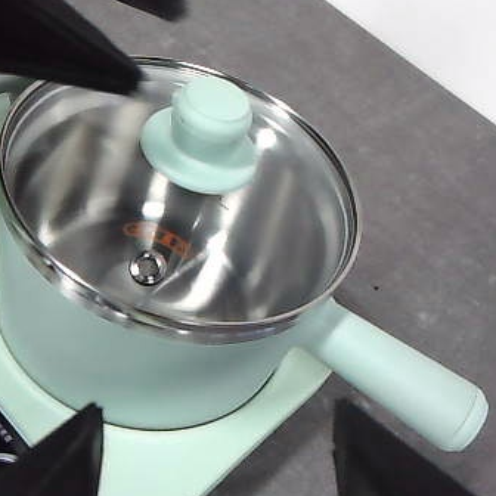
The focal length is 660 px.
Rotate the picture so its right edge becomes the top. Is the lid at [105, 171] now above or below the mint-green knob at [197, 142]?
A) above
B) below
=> B
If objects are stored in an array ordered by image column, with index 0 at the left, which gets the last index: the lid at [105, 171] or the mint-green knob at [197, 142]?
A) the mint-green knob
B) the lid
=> A
